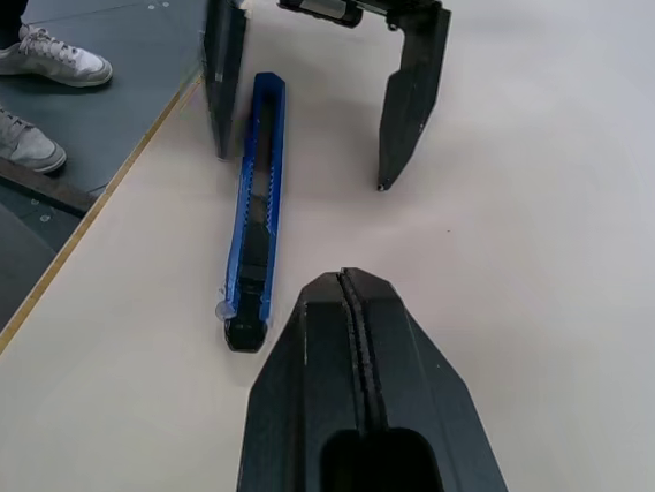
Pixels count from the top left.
Would the spot at (268, 378) be more than 140 mm from the camera in this shot? Write 1 for yes and 0 for no. 0
Would the spot at (130, 191) be more than 100 mm from the camera in this shot? Write 1 for yes and 0 for no. 1
Would the spot at (405, 370) be more than 90 mm from the camera in this shot? Write 1 for yes and 0 for no. 0
